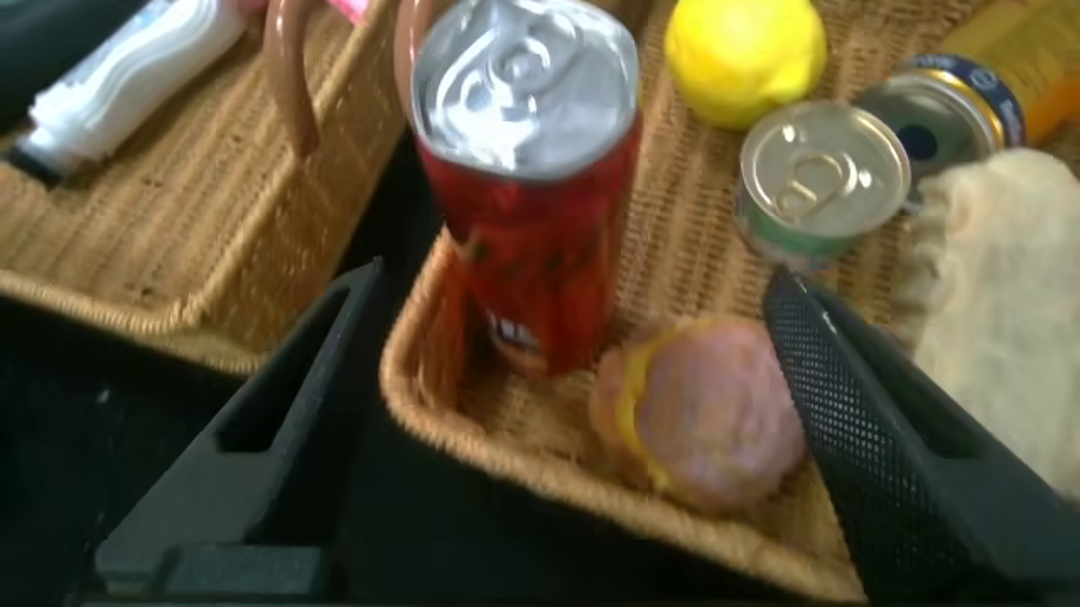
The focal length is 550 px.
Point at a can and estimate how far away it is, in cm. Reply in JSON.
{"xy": [527, 115], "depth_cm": 11.5}
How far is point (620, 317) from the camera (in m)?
0.26
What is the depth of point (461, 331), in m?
0.23
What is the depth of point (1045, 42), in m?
0.21
